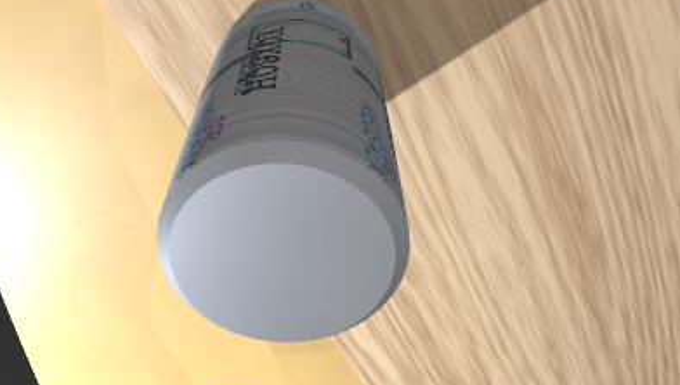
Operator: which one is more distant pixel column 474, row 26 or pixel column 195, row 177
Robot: pixel column 474, row 26
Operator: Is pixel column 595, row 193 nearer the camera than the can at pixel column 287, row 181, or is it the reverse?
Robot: the can at pixel column 287, row 181
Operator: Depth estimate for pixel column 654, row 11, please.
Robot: ~26.6 centimetres
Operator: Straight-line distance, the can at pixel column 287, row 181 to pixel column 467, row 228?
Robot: ~17.6 centimetres
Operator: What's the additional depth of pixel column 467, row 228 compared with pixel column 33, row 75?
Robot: ~4.8 centimetres
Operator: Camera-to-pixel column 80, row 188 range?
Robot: ~30.6 centimetres
